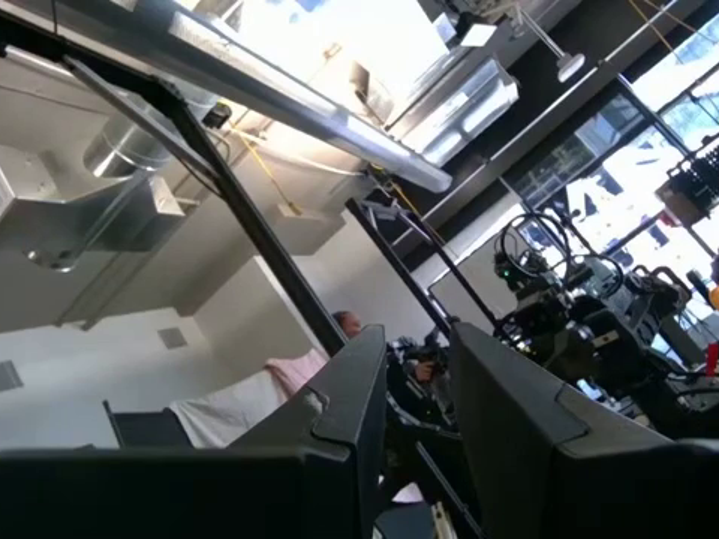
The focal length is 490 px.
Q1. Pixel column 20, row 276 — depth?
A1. Roughly 11 ft.

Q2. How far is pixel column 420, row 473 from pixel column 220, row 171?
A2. Roughly 2 ft.

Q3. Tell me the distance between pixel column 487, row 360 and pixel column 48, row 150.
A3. Roughly 11 ft.

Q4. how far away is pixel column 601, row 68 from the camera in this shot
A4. Roughly 13 ft.

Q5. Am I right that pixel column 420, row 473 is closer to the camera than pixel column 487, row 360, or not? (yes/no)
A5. No.

